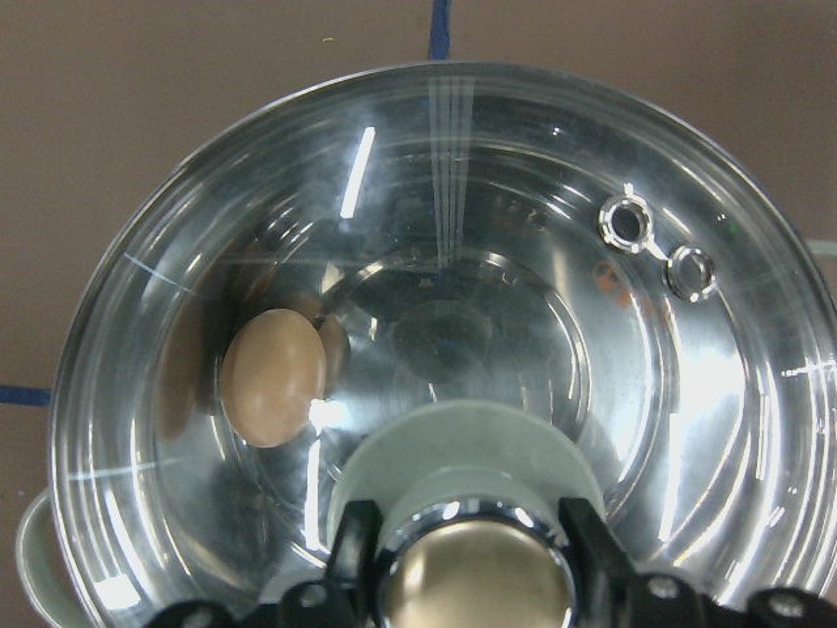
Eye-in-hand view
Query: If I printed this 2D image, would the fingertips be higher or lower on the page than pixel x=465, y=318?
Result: Lower.
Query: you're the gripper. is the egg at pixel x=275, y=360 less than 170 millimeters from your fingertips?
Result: Yes.
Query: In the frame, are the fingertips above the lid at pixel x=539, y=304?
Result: No.
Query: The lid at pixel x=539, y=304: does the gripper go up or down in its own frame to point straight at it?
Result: Up.
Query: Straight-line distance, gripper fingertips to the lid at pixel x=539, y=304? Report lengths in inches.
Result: 4.9 inches.
